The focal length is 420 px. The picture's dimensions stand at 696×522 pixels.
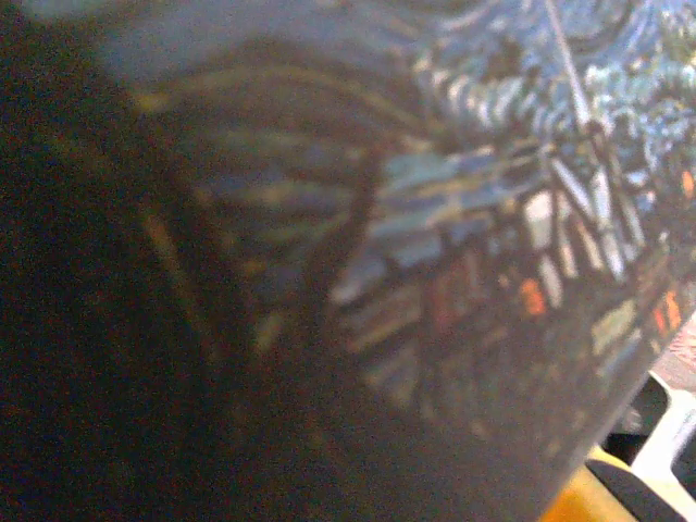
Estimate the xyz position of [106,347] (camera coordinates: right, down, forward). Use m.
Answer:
(-0.020, 0.007, 0.034)

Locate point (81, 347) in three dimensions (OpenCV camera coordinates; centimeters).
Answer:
(-2.2, 0.7, 3.3)

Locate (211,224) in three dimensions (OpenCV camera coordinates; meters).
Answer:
(-0.013, -0.003, 0.039)

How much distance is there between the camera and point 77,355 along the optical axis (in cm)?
3.3

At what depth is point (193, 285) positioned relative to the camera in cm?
3.8

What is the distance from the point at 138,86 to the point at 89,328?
2.1 cm

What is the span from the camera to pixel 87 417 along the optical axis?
3.3 cm

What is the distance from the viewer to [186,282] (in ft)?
0.124

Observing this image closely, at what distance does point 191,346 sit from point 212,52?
0.091ft

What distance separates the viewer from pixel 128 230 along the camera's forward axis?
0.036 metres

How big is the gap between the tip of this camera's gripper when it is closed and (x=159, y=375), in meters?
0.065

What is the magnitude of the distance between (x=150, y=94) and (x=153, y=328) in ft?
0.068

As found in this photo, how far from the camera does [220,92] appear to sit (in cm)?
4.0

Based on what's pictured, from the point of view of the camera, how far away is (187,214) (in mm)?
38

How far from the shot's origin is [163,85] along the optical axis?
3.8 cm

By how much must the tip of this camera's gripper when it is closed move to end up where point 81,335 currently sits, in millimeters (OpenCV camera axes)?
(-23, -28, -60)

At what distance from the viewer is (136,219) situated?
0.036 m
